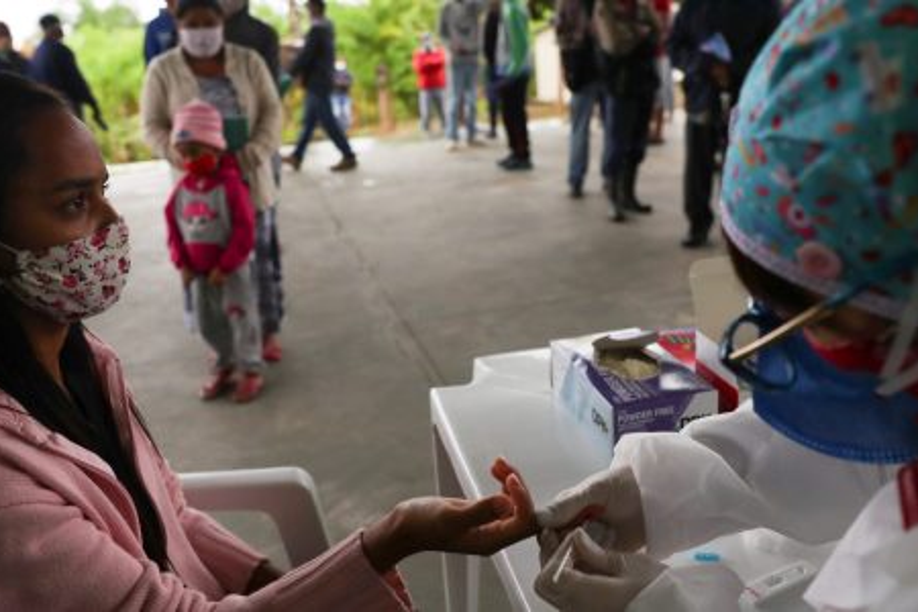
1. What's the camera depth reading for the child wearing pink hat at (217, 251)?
328 centimetres
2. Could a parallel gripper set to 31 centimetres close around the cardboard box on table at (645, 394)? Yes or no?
Yes
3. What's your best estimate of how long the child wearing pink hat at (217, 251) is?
83 centimetres
